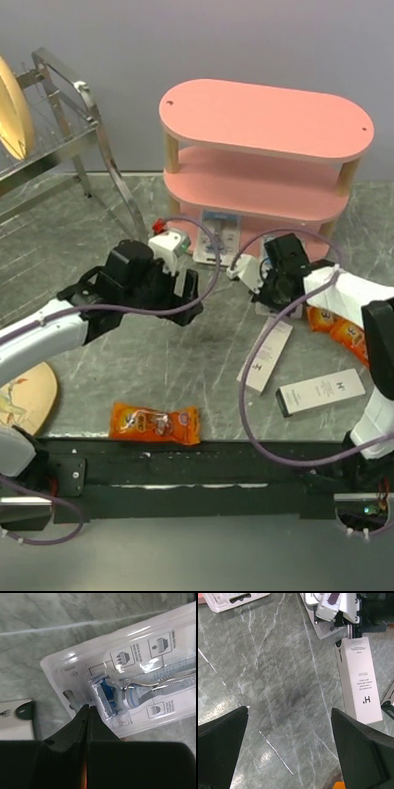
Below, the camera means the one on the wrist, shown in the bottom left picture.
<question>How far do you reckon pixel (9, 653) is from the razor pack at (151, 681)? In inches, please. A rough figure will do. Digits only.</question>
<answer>4</answer>
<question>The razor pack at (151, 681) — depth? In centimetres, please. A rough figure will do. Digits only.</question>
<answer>14</answer>
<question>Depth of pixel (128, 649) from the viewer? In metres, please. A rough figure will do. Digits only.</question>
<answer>0.13</answer>
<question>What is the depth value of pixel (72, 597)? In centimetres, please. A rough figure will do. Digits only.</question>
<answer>12</answer>
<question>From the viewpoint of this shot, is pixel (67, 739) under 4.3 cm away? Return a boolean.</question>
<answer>false</answer>
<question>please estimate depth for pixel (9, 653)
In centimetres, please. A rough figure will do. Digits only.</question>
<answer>12</answer>
